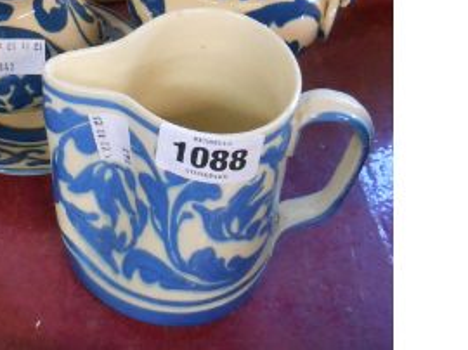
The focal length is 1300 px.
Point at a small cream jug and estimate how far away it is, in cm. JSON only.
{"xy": [186, 162], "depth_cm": 43.9}
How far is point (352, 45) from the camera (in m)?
0.65
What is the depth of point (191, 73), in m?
0.49
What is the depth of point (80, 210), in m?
0.48
